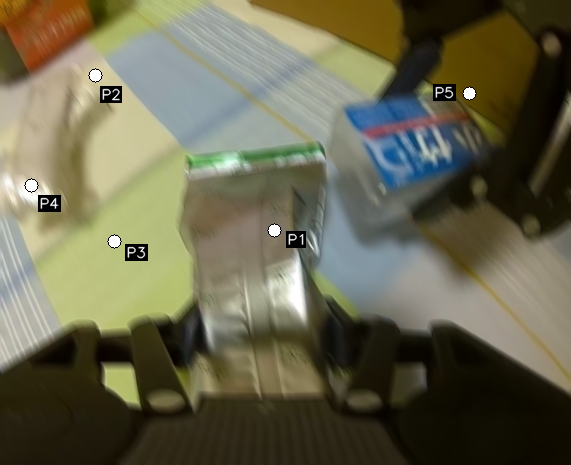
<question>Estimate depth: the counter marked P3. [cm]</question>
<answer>20 cm</answer>
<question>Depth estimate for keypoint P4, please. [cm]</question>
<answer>17 cm</answer>
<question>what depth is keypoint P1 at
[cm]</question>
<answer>13 cm</answer>
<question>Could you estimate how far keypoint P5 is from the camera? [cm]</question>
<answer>24 cm</answer>
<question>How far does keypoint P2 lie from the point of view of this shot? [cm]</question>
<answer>27 cm</answer>
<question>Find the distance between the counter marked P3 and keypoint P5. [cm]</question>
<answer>30 cm</answer>
